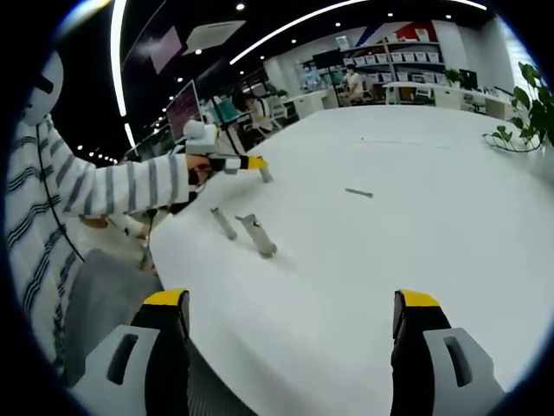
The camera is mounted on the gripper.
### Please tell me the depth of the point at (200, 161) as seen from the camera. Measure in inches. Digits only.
13.5

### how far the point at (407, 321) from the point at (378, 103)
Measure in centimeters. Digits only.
484.9

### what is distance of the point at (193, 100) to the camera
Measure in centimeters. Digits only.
62.1

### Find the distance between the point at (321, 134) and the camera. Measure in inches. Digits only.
24.2

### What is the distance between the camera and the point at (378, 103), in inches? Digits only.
135.9

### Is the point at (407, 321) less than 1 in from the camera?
No

